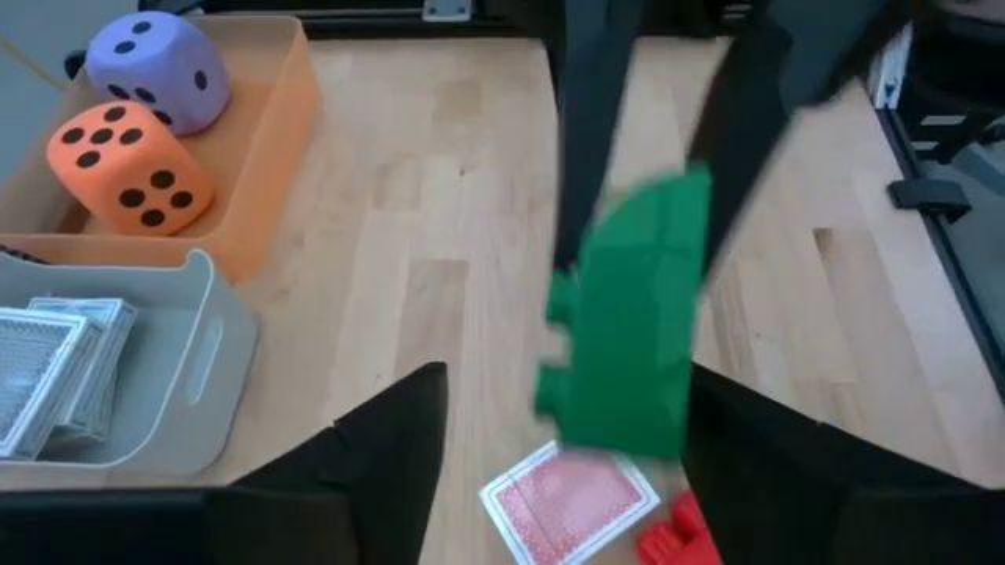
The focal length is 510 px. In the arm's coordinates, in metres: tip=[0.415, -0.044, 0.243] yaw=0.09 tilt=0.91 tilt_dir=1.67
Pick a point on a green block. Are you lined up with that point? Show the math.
Green block: at (613, 399)
Going straight down, the gripper lands at: (553, 376)
Gap right in the image ≈ 0.008 m
Gap up in the image ≈ -0.014 m
Image right, in the arm's axes = (cos(yaw), sin(yaw)) = (cos(0.09), sin(0.09)) = (0.996, 0.090)
Image up, in the arm's axes = (-sin(yaw), cos(yaw)) = (-0.090, 0.996)
Move = gap right × image right + gap up × image up = 0.008 × (0.996, 0.090) + (-0.014) × (-0.090, 0.996) = (0.009, -0.013) m
New position = tip + move = (0.415, -0.044) + (0.009, -0.013) = (0.424, -0.057) m
Distance to move = √(0.009² + (-0.013)²) = 0.016 m
Lined up (within 0.02 m)? 0.016 < 0.02, so yes
